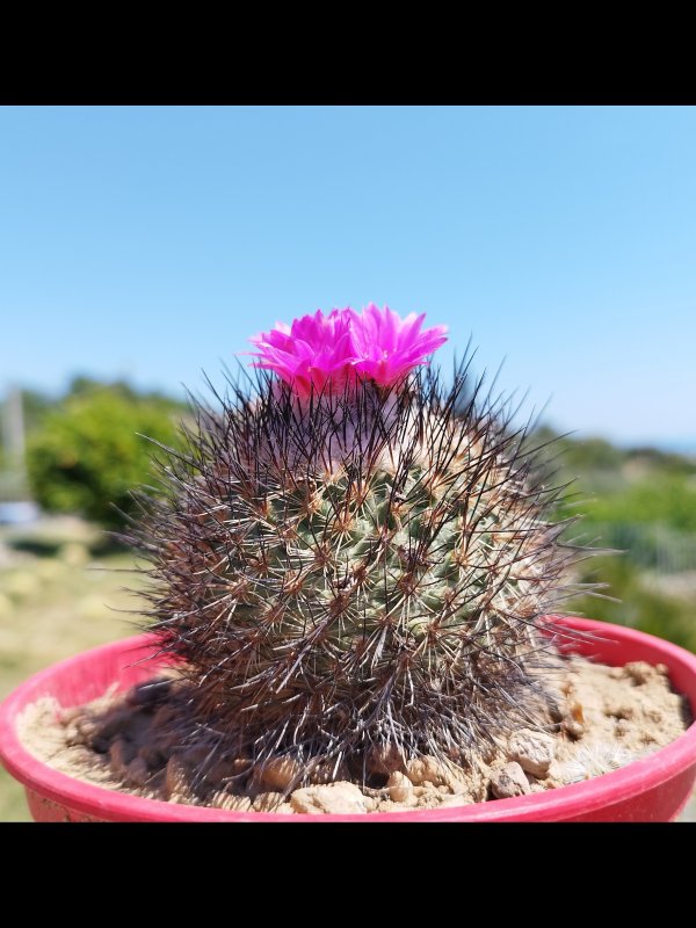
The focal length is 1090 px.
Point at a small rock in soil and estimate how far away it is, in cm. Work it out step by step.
Location: (330, 799)
Edge pixels: (290, 799), (370, 803)
Size in the image = sqrt((370 - 290)**2 + (803 - 799)**2) = 80 px
Actual size ~ 1.6 cm
Distance = focal length * actual size / size in the image = 1090 * 1.6 / 80 = 21.8 cm
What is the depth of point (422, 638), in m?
0.22
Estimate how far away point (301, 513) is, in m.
0.22
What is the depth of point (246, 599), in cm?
22.6
